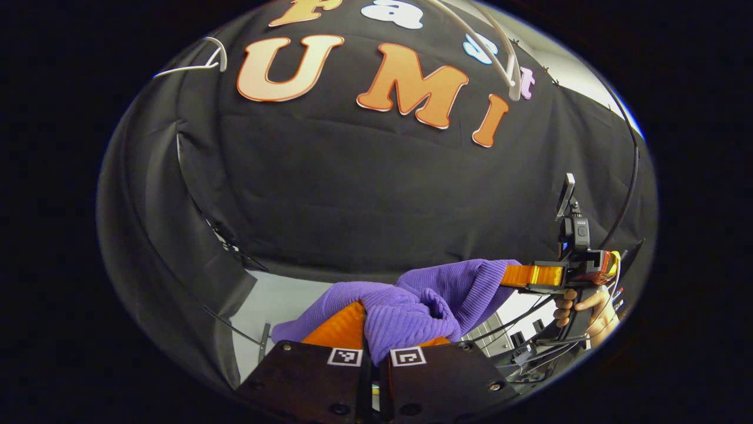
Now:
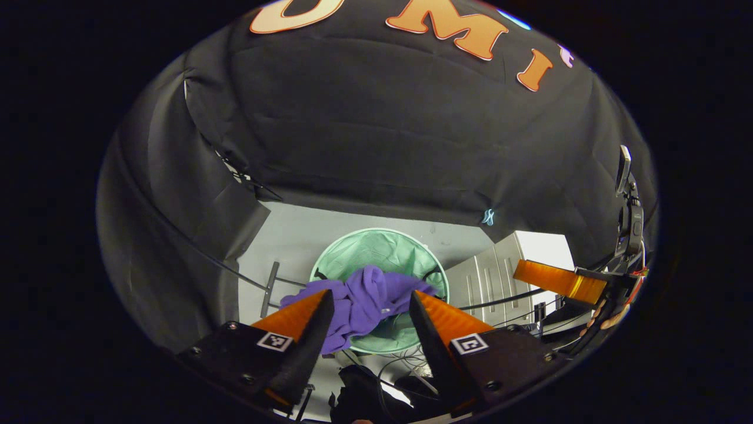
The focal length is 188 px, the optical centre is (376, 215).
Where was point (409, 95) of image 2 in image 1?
[377, 177]
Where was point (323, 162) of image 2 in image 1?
[306, 238]
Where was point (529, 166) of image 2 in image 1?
[493, 219]
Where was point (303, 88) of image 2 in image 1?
[288, 171]
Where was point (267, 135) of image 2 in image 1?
[256, 210]
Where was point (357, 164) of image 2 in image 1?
[336, 240]
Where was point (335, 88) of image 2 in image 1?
[315, 173]
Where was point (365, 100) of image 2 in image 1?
[340, 184]
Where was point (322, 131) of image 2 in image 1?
[304, 211]
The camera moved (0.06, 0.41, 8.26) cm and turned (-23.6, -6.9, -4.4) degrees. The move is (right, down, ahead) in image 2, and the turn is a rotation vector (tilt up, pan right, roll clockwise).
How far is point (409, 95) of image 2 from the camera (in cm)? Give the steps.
Match in image 1: (377, 177)
Lens distortion: too large to triangulate
Depth ≈ 40.4 cm
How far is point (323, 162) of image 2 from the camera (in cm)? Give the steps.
Match in image 1: (306, 238)
Lens distortion: too large to triangulate
Depth ≈ 61.1 cm
